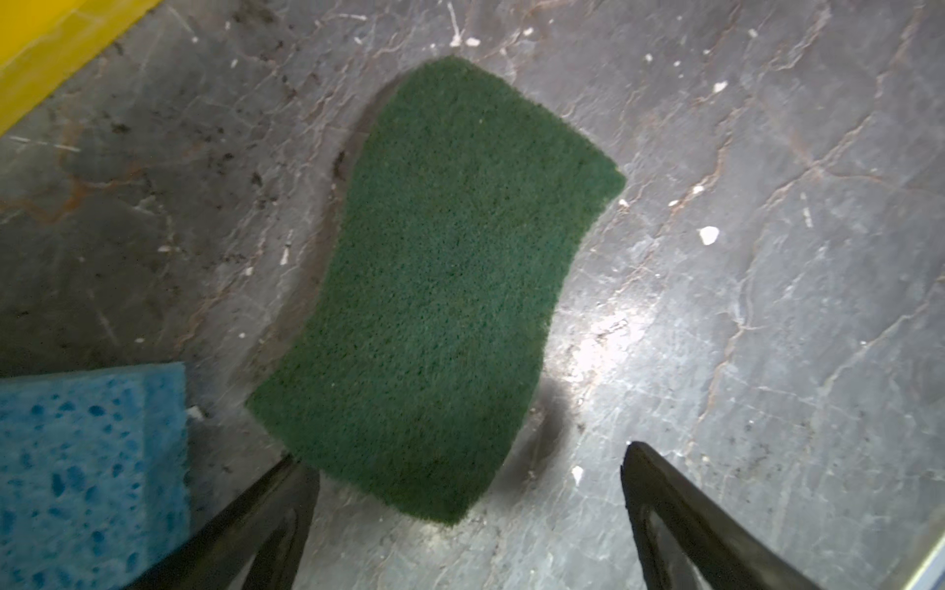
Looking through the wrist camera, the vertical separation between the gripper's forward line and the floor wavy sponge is 0.037 m up.
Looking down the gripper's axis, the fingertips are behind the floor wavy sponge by 0.035 m.
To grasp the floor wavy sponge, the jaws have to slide left.
